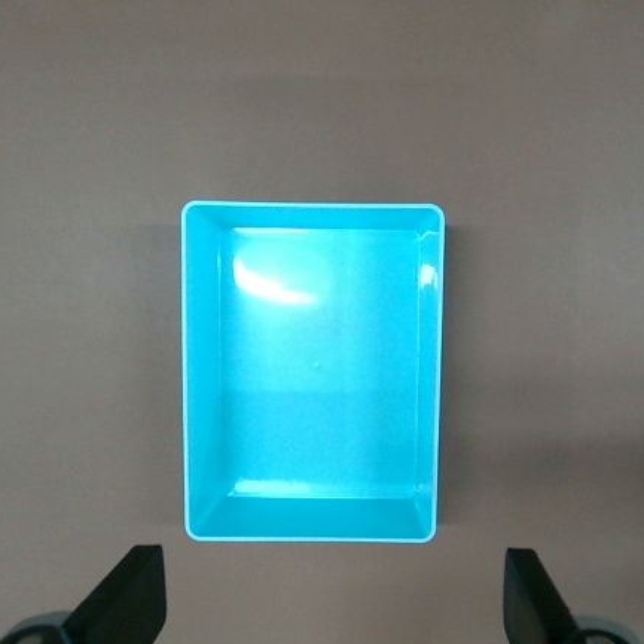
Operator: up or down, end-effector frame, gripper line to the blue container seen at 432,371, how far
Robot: up: 0.7 in
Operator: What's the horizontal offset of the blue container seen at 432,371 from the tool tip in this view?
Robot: right: 2.8 in
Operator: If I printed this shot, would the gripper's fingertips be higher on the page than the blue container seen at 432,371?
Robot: no
